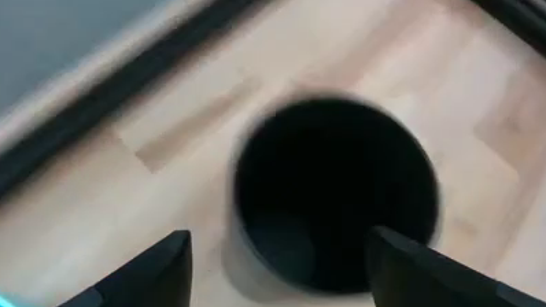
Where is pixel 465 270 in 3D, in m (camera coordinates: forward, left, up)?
(0.082, -0.034, -0.021)

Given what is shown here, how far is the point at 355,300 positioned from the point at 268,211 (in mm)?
77

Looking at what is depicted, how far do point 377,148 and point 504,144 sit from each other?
0.19 m

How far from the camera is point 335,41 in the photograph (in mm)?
344

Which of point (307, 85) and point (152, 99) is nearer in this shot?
point (152, 99)

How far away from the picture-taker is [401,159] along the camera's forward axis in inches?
7.06

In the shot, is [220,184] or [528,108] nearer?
[220,184]

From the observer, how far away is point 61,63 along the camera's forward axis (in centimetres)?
118.4

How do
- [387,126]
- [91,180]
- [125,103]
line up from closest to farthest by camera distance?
[387,126], [91,180], [125,103]

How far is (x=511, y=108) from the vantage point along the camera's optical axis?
0.35 metres

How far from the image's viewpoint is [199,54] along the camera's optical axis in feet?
1.04

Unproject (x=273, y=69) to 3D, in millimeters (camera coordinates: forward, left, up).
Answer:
(324, 0, 60)

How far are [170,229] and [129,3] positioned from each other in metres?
1.20

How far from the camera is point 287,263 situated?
26.2 cm

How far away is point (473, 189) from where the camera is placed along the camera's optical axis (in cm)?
31.7

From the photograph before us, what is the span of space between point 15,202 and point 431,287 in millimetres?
251

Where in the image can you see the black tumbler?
[335, 195]

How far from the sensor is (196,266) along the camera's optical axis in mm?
259
